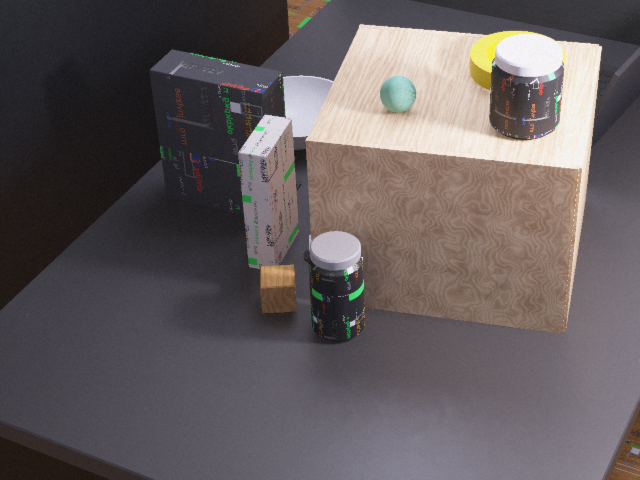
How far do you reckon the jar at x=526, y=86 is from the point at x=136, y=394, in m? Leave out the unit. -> 0.57
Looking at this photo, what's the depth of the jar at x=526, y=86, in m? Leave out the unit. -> 1.41
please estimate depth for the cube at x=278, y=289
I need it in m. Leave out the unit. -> 1.58
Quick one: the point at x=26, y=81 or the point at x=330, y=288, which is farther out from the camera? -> point at x=26, y=81
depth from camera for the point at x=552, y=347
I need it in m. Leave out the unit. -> 1.53
